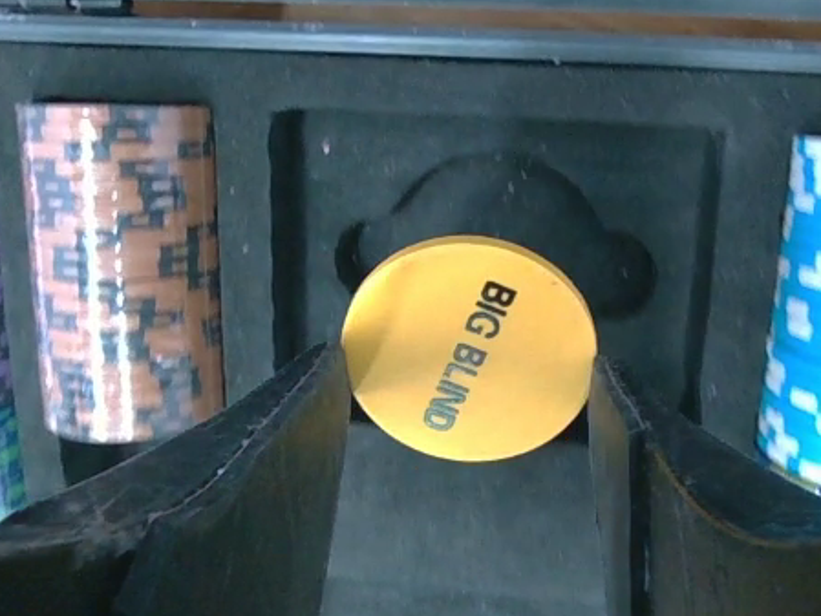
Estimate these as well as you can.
Looking at the yellow button at column 470, row 340, how wide is it?
A. 3 centimeters
B. 10 centimeters
C. 7 centimeters
D. 5 centimeters
D
what is distance of the yellow button at column 470, row 340 to the camera
A. 58 centimeters
B. 29 centimeters
C. 7 centimeters
D. 14 centimeters
D
